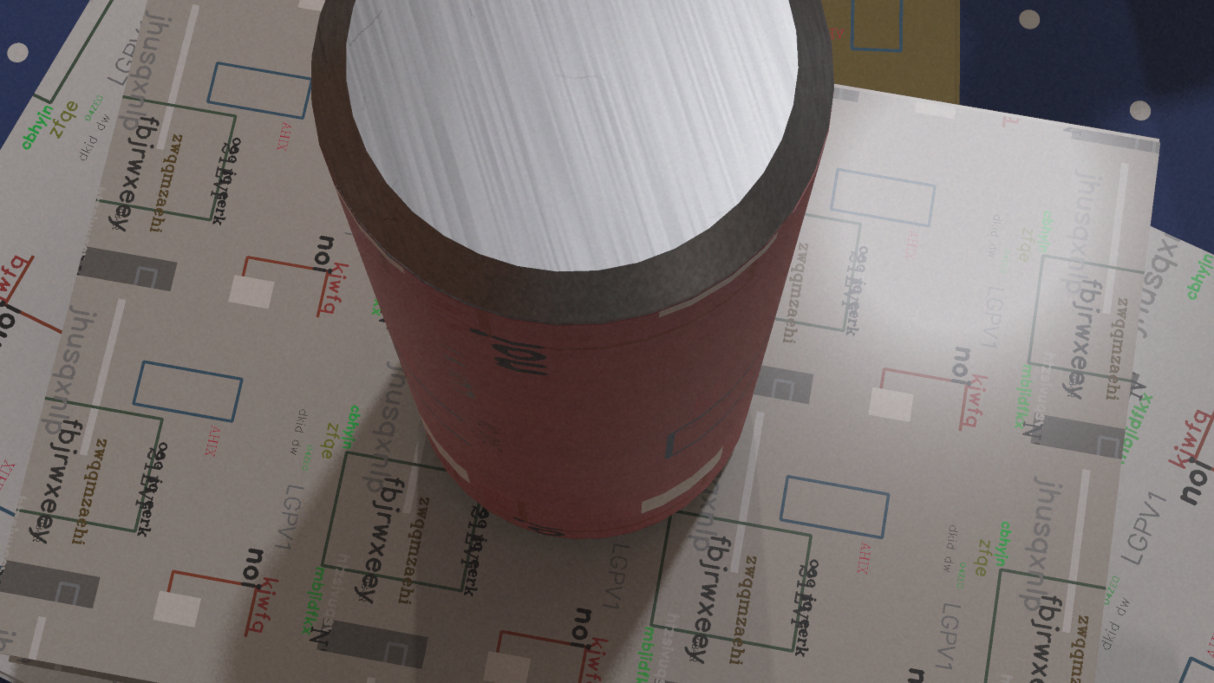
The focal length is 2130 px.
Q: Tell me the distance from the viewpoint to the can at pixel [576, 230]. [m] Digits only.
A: 0.207
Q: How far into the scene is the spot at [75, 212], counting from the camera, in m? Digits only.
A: 0.402
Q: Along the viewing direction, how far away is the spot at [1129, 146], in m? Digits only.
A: 0.352
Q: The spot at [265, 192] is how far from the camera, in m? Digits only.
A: 0.349
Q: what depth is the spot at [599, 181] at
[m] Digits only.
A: 0.208
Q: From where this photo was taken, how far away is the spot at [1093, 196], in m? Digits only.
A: 0.349
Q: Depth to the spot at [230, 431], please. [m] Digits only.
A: 0.339
